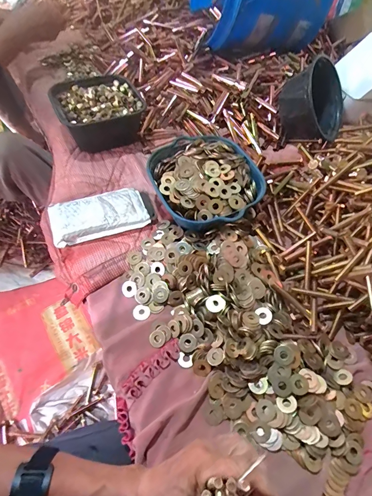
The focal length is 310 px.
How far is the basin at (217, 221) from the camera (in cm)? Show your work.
Edge pixels: (149, 181), (265, 181)
True span: about 20.9 cm
Apparent span = 265 - 149 = 116 px
Depth = focal length * true span / apparent span = 310 * 20.9 / 116 = 55.9 cm
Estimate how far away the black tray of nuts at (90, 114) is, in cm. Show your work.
Edge pixels: (50, 103), (145, 103)
True span: about 20.2 cm
Apparent span = 145 - 50 = 95 px
Depth = focal length * true span / apparent span = 310 * 20.2 / 95 = 65.9 cm
